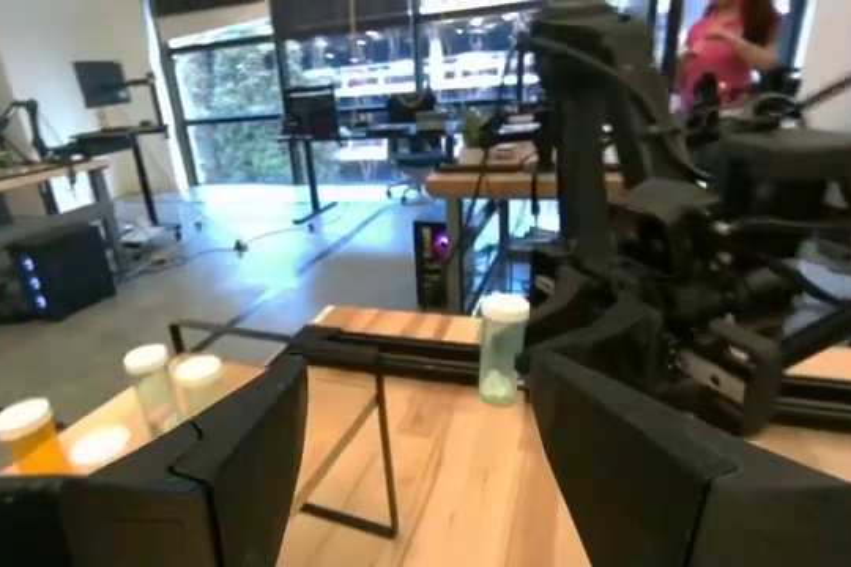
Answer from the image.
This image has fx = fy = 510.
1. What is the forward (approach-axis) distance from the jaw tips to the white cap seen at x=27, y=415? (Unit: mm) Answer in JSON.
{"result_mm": 145}
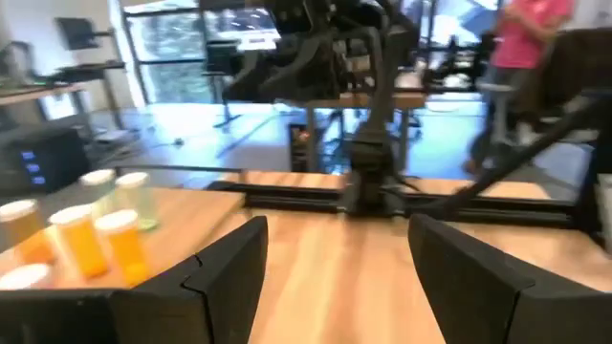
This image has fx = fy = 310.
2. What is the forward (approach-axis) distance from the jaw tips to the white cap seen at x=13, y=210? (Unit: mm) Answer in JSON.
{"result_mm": 145}
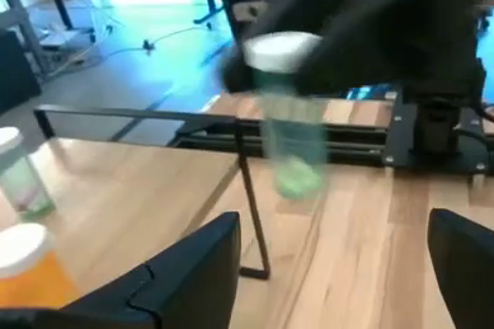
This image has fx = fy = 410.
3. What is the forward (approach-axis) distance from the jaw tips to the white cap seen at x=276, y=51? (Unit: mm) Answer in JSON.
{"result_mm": 46}
